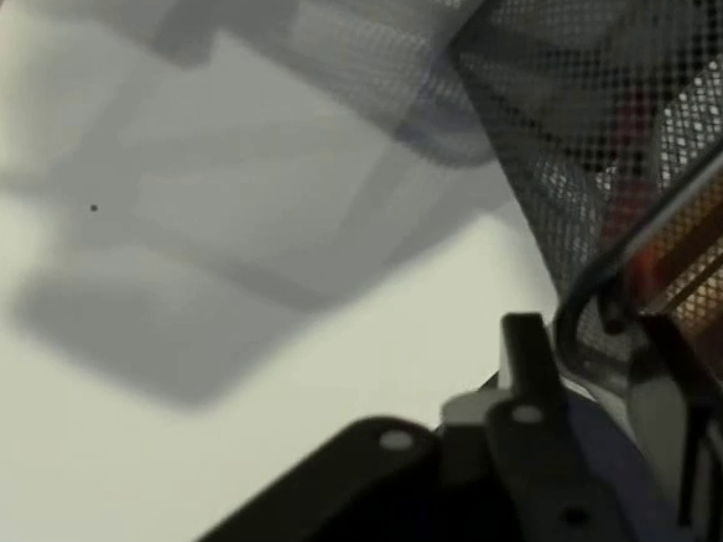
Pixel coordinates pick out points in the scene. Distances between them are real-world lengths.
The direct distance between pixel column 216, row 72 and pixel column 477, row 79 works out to 6.6 centimeters.
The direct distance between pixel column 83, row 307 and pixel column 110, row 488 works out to 8.2 centimeters.
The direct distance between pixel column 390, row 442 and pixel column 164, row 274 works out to 16.4 centimeters.
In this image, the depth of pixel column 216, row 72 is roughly 23.5 centimeters.
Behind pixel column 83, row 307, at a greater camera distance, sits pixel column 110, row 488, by 5.1 centimeters.
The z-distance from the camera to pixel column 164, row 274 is 27.0 centimeters.
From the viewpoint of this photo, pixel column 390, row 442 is 11.9 centimeters away.
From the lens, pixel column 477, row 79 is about 22.7 centimeters away.
